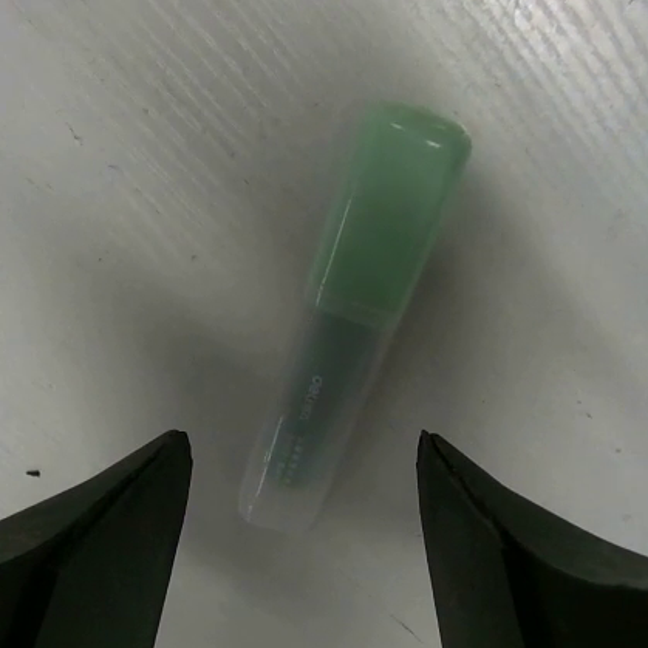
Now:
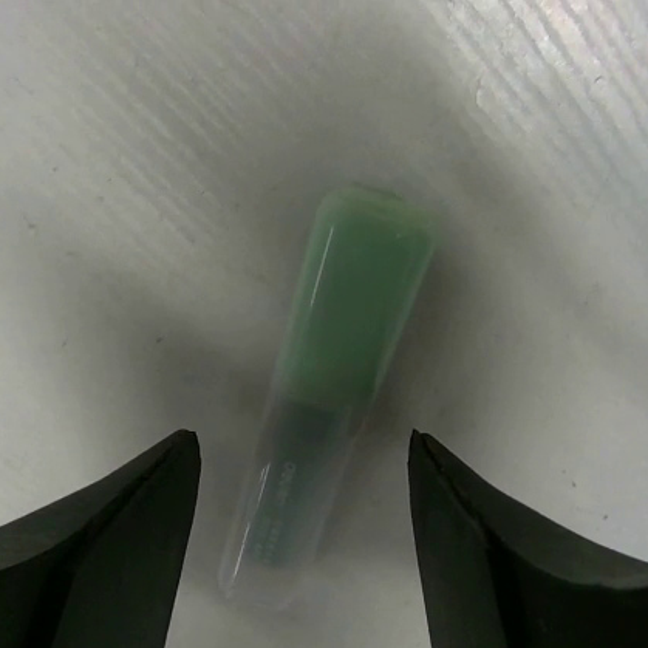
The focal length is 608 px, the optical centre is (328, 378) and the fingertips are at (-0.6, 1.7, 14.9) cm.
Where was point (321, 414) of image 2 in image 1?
[351, 326]
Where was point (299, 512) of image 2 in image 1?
[325, 426]
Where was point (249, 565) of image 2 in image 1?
[271, 485]
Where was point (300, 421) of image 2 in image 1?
[330, 332]
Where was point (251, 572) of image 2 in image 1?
[271, 494]
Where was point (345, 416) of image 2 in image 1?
[374, 331]
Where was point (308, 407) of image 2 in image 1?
[338, 319]
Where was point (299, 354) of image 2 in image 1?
[331, 261]
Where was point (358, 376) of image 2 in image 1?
[388, 287]
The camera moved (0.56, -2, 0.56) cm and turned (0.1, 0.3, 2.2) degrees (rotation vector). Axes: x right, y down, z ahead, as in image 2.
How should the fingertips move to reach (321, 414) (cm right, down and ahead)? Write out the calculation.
Match in image 1: (351, 326)
Lens distortion: small
Without the rotation = (351, 326) rotated by (-0.1, -0.3, -2.2) degrees = (346, 326)
Parallax in y = 326 - 414 = -88 px
Pixels from centre = 326 - 378 = -52 px
Depth = (focal length * move down - pixels from centre * move ahead) / parallax = (608 * (-2) - (-52) * 0.56) / (-88) = (-1216 - (-29.12)) / (-88) = -1186.88 / (-88) = 13.5 cm
Right of the camera = (x - centre x) * depth / focal length = (321 - 328) * 13.5 / 608 = -0.2 cm
Down from the camera = (y - centre y) * depth / focal length = (414 - 378) * 13.5 / 608 = 0.8 cm
Offset = (right, down, depth) - fingertips = (-0.2, 0.8, 13.5) - (-0.6, 1.7, 14.9) = (0.4, -0.9, -1.4) cm
Between the fingers? maybe
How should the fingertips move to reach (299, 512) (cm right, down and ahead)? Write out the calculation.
Match in image 1: (325, 426)
Lens distortion: small
Without the rotation = (325, 426) rotated by (-0.1, -0.3, -2.2) degrees = (324, 427)
Parallax in y = 427 - 512 = -85 px
Pixels from centre = 427 - 378 = 49 px
Depth = (focal length * move down - pixels from centre * move ahead) / parallax = (608 * (-2) - 49 * 0.56) / (-85) = (-1216 - 27.44) / (-85) = -1243.44 / (-85) = 14.6 cm
Right of the camera = (x - centre x) * depth / focal length = (299 - 328) * 14.6 / 608 = -0.7 cm
Down from the camera = (y - centre y) * depth / focal length = (512 - 378) * 14.6 / 608 = 3.2 cm
Offset = (right, down, depth) - fingertips = (-0.7, 3.2, 14.6) - (-0.6, 1.7, 14.9) = (-0.1, 1.5, -0.3) cm
Between the fingers? yes
